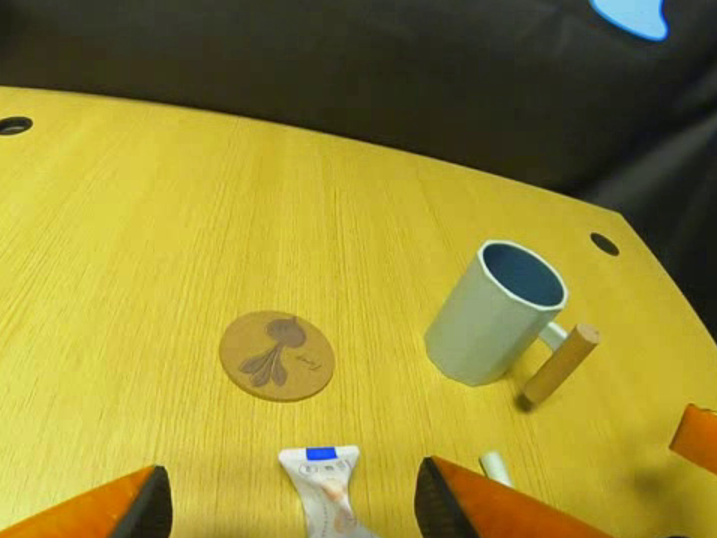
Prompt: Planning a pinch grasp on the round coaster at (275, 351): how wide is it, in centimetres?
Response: 8.5 centimetres

